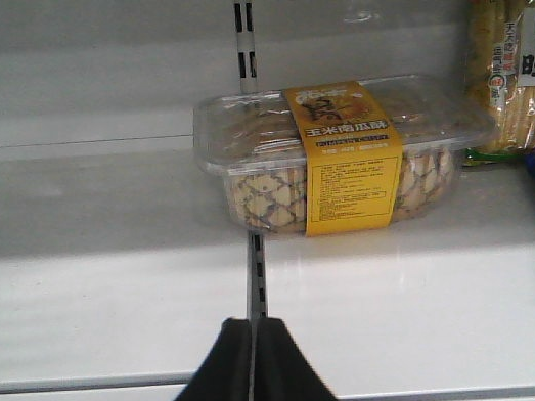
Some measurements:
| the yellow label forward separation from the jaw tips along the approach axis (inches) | 11 |
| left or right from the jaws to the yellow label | right |
